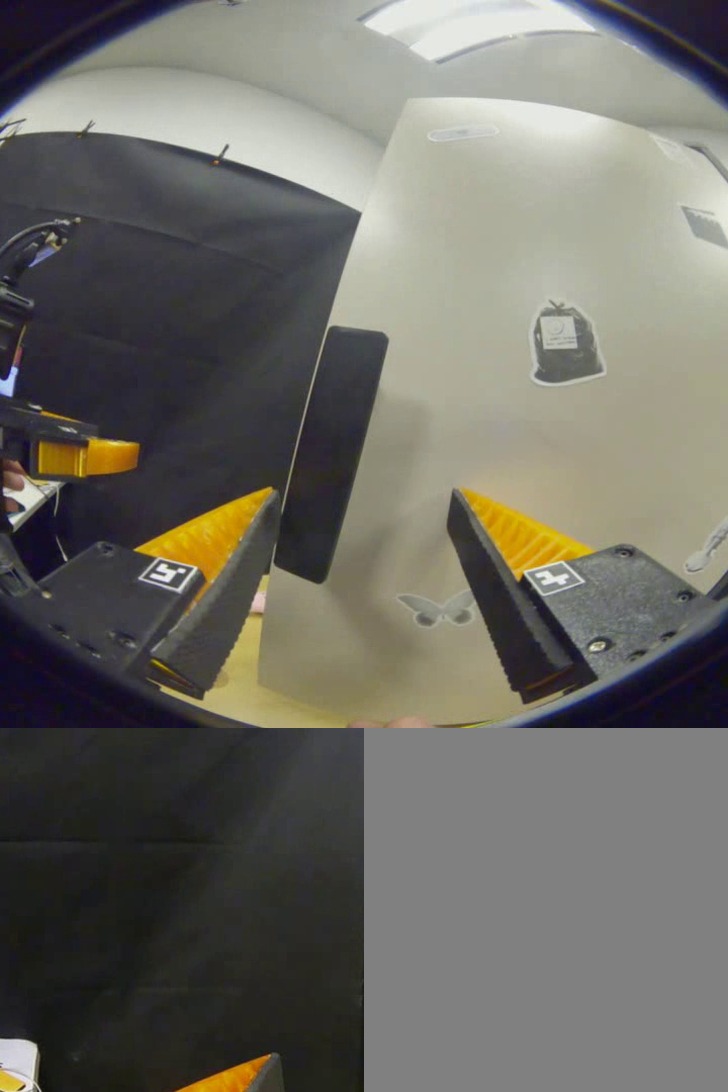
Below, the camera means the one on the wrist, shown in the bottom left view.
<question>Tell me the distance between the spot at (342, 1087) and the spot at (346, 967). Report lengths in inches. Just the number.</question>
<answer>16.8</answer>
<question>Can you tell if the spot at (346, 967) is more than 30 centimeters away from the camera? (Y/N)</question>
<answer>Y.</answer>
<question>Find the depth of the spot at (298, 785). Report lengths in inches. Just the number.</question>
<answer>28.6</answer>
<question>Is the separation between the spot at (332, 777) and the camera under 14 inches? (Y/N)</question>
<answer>N.</answer>
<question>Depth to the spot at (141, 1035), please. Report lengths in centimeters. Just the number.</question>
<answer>76.9</answer>
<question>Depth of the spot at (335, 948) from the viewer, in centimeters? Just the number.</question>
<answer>77.9</answer>
